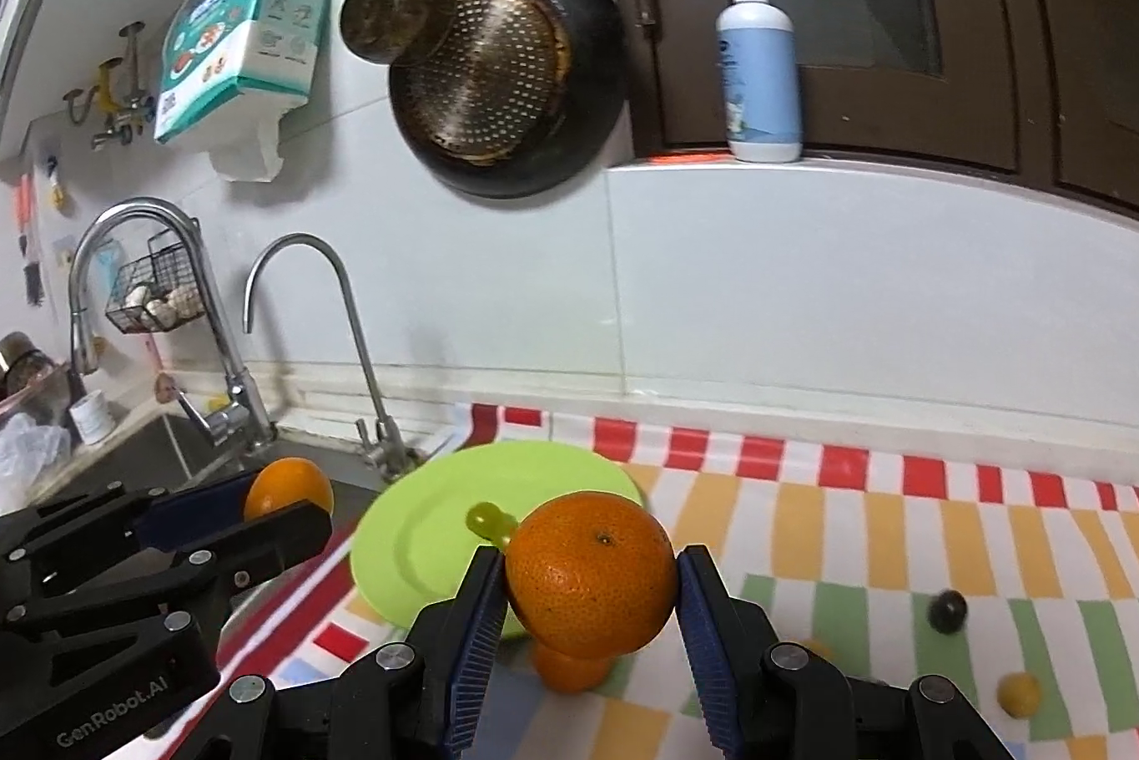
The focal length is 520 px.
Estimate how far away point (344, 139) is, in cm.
43.8
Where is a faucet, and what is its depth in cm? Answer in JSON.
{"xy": [242, 417], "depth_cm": 55.9}
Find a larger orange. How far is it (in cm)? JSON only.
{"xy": [590, 564], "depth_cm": 10.3}
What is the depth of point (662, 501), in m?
0.400
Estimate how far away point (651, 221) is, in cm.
39.0
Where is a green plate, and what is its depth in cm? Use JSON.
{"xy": [414, 545], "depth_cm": 37.0}
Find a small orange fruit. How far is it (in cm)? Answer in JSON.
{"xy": [289, 481], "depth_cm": 15.2}
